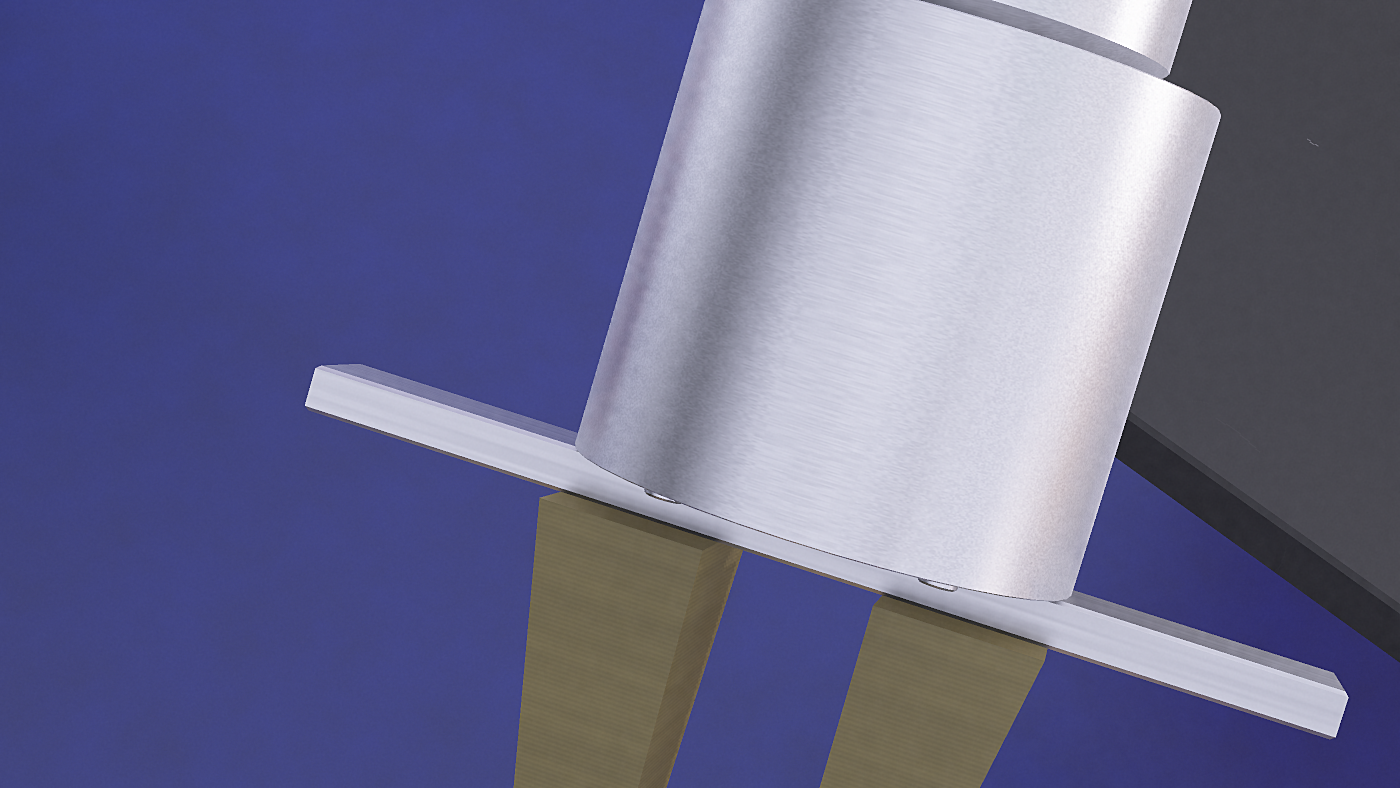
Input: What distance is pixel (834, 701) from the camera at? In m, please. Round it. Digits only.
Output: 1.7
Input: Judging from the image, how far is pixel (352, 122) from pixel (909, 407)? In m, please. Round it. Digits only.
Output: 1.8
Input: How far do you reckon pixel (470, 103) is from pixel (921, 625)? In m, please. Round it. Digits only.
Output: 1.8
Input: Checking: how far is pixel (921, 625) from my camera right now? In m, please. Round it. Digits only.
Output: 0.3
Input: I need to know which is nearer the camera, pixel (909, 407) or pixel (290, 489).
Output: pixel (909, 407)
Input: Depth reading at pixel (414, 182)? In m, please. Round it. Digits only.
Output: 1.9
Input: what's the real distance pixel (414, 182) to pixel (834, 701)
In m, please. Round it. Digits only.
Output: 0.6
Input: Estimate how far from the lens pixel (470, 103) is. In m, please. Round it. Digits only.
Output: 2.0
